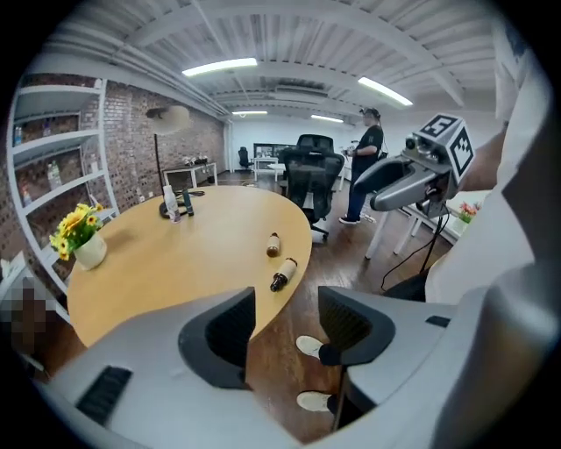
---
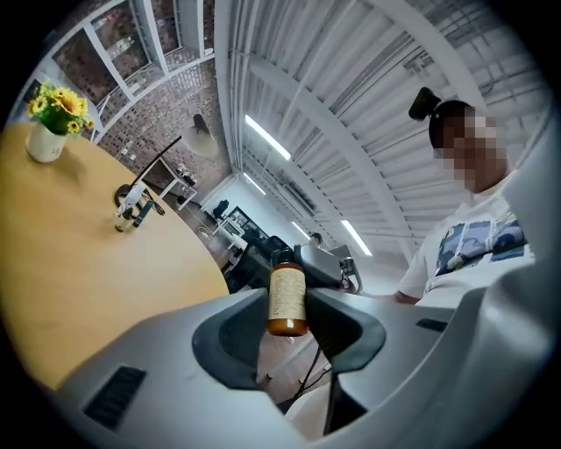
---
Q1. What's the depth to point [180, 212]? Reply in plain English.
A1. Around 3.02 metres.

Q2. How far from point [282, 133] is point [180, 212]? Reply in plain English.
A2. I get 3.32 metres.

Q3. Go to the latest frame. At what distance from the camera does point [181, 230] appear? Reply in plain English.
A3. 0.65 metres.

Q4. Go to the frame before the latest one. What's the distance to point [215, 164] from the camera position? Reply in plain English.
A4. Roughly 3.23 metres.

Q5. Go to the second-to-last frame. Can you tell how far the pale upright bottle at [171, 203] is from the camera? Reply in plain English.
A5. Roughly 0.39 metres from the viewpoint.

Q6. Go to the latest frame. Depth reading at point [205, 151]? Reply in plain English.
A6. Around 0.45 metres.

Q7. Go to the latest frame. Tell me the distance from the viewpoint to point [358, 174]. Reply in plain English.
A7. Point [358, 174] sits about 1.95 metres away.

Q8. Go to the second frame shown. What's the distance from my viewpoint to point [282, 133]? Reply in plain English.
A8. Somewhere near 2.81 metres.

